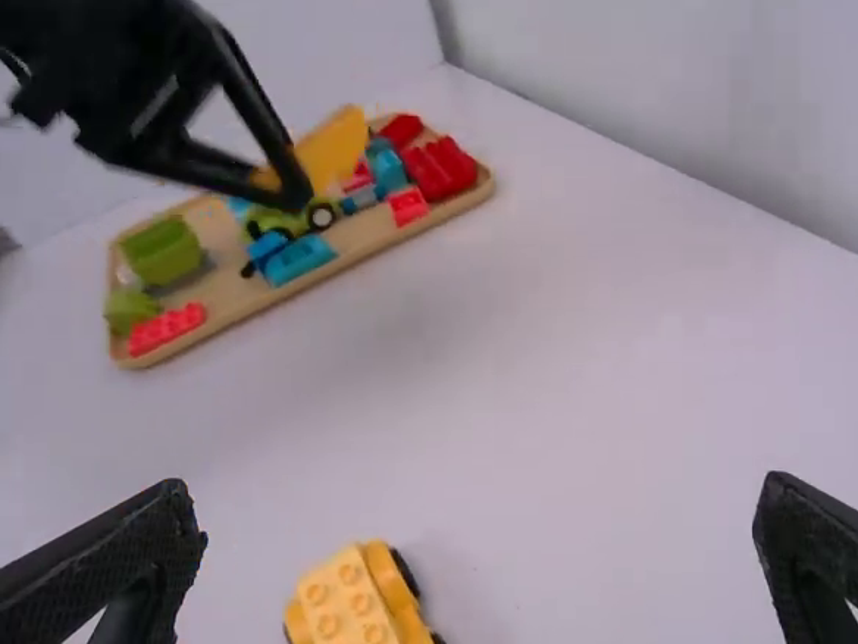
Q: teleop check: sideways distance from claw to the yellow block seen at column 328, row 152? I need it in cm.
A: left: 6.9
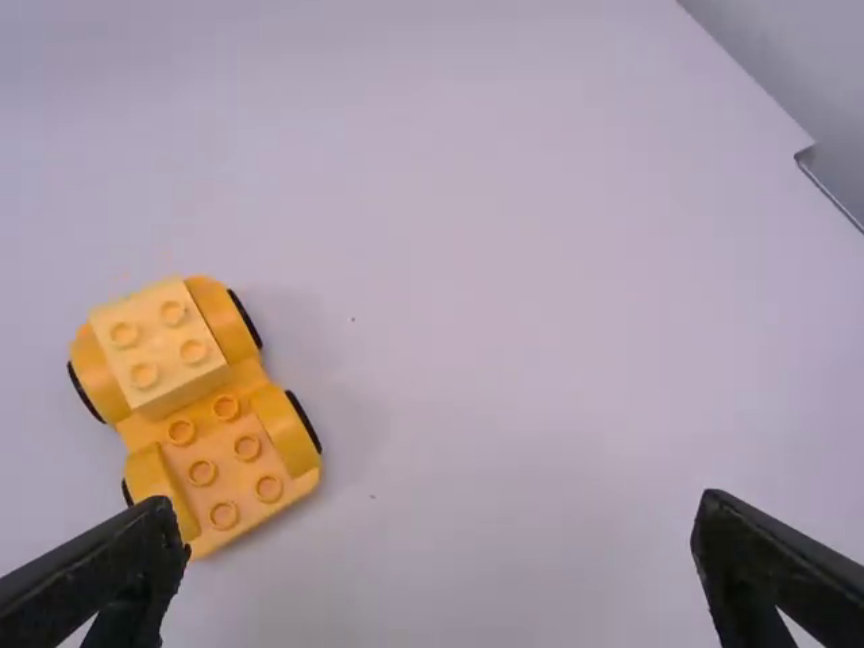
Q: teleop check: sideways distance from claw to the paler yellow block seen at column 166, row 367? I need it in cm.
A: left: 8.7
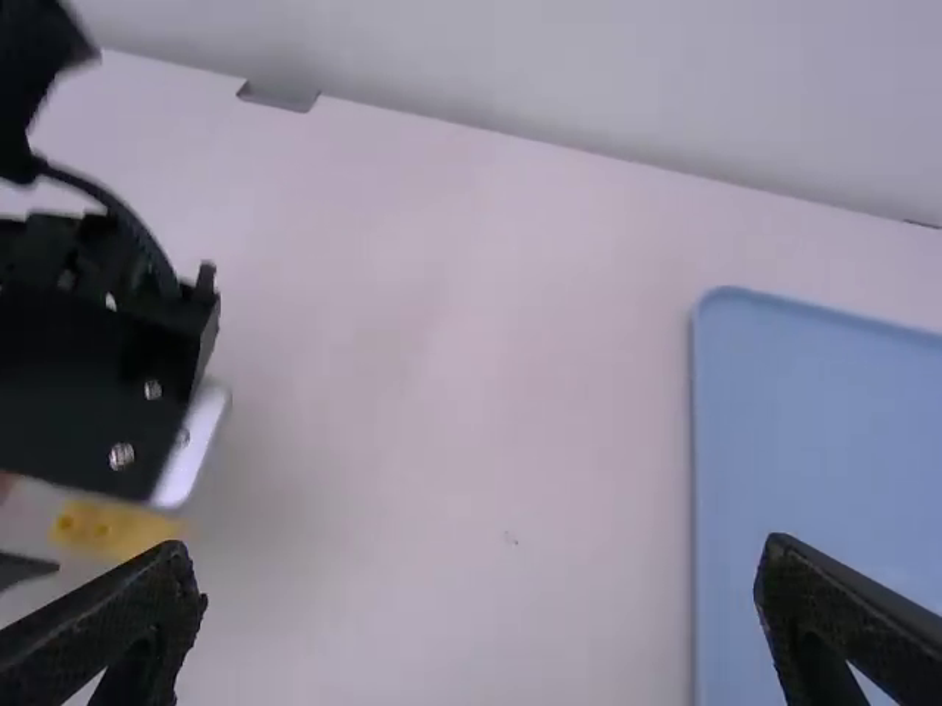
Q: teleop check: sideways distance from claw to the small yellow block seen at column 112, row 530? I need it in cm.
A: left: 16.4
